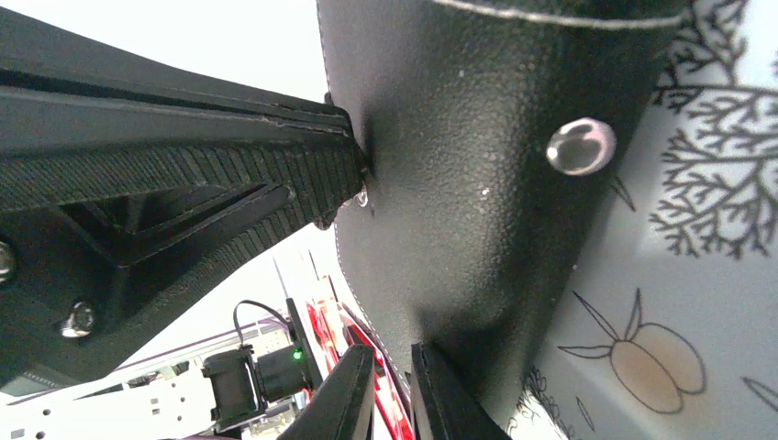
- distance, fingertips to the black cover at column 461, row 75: 6.9 centimeters.
